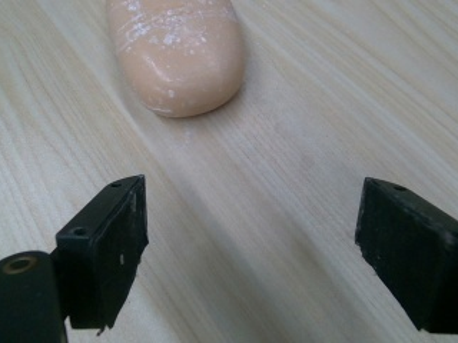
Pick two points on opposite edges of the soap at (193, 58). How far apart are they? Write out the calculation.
True span ≈ 5.5 cm
Edges: (118, 58), (245, 58)
Span in the image = 245 - 118 = 127 px
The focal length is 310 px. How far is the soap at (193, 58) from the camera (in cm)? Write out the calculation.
Depth = focal length · true span / span in the image = 310 · 5.5 / 127 = 13.4 cm
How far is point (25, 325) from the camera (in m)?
0.047
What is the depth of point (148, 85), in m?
0.129
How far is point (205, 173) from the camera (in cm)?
14.0
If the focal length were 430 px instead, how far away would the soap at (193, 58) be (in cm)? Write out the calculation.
Depth = focal length · true span / span in the image = 430 · 5.5 / 127 = 18.6 cm
